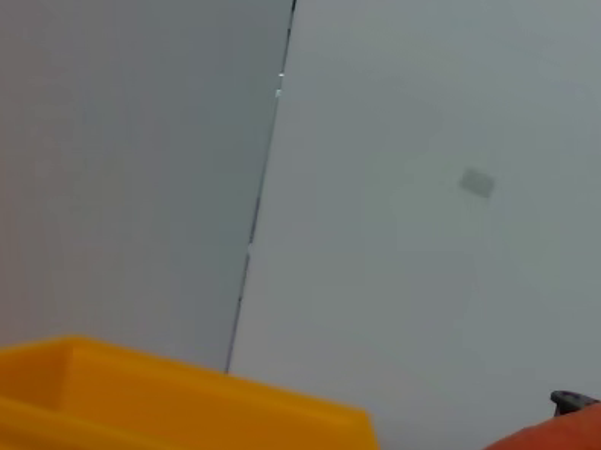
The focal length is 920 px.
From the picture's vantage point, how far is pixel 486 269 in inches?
33.32

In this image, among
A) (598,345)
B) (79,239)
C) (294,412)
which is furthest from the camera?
(598,345)

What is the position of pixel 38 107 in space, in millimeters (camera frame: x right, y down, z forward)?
(-157, -71, 570)

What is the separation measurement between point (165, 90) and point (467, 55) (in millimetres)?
302

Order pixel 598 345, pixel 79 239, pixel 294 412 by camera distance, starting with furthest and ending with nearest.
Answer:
1. pixel 598 345
2. pixel 79 239
3. pixel 294 412

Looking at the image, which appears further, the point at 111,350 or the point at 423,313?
the point at 423,313

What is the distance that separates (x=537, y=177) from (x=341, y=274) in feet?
0.67

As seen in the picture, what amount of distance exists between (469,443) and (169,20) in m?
0.46

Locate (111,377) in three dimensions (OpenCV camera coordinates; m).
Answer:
(-0.106, 0.086, 0.533)

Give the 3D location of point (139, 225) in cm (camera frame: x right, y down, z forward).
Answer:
(-11.9, 0.0, 69.7)

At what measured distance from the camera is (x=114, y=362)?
1.758 ft

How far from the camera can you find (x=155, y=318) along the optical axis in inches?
29.35

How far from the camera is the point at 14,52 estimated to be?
543mm

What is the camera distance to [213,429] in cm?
51.1

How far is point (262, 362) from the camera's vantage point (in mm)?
887

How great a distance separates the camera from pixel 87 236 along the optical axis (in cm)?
64.1

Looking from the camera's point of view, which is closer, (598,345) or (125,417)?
(125,417)

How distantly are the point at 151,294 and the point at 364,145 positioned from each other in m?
0.26

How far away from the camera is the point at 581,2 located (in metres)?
0.83

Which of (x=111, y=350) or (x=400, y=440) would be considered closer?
(x=111, y=350)

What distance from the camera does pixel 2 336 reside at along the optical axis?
581mm

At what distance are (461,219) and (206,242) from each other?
0.773 feet

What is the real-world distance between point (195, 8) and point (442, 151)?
0.891 feet
